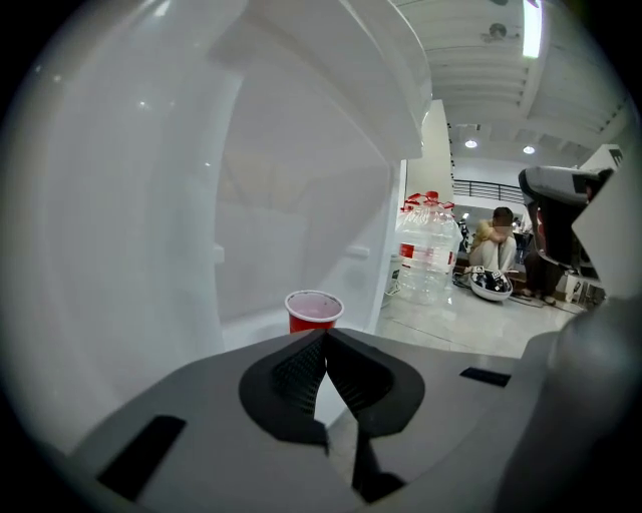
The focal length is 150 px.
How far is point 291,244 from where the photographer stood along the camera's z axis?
11.57 inches

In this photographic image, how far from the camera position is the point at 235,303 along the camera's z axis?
0.786 feet

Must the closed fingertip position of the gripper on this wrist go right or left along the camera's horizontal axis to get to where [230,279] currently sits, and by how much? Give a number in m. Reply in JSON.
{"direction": "left", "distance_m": 0.160}

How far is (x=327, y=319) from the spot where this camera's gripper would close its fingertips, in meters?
0.044

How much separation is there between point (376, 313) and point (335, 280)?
101 millimetres

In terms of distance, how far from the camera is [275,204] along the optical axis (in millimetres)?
251

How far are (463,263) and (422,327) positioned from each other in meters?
1.902

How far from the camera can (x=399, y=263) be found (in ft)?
1.686

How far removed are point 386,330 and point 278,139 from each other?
51.5cm

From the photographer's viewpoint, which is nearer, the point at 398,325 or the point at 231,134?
the point at 231,134

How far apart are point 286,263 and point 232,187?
0.166m

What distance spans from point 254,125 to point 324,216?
7.73 inches

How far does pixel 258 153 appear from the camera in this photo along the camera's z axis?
7.95 inches

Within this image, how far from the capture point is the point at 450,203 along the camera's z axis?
0.575 m

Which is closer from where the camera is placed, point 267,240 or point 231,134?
point 231,134

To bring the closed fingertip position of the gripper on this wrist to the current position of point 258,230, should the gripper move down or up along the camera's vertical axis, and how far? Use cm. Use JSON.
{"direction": "up", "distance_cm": 9.5}

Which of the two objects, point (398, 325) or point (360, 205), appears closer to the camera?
point (360, 205)

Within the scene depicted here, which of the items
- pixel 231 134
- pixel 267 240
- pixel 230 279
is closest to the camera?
pixel 231 134

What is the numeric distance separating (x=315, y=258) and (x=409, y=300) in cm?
54.6

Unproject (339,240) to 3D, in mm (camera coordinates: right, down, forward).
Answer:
(31, -27, 275)

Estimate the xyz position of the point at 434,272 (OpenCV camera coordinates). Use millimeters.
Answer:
(486, 71, 569)

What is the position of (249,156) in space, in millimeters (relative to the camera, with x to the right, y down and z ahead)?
(-112, -152, 195)

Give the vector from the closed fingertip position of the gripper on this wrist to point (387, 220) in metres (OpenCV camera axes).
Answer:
(0.094, -0.108, 0.114)

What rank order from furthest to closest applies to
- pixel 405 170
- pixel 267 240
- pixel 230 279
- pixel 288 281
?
pixel 405 170 → pixel 288 281 → pixel 267 240 → pixel 230 279

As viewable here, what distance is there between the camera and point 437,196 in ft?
1.932

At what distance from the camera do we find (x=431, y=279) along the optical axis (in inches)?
22.71

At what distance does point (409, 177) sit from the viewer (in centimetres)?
124.2
